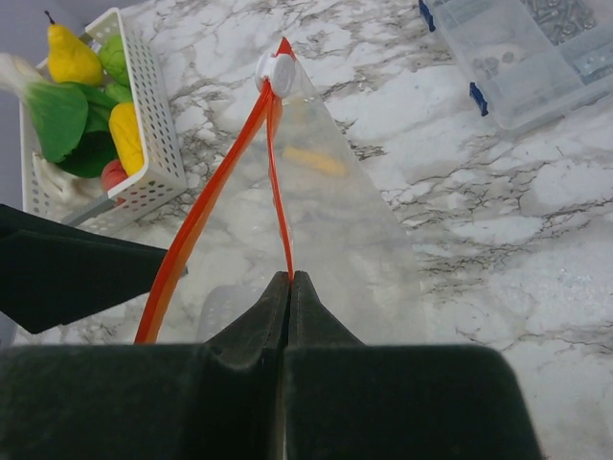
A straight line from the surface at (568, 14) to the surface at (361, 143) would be 22.9 centimetres long.
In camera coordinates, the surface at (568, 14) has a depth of 35.8 centimetres.
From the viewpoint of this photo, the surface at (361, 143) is 41.9 centimetres away.
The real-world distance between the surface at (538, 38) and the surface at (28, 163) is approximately 63.2 centimetres.
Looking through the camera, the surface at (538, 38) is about 33.2 centimetres away.
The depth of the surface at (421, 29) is 42.5 centimetres.
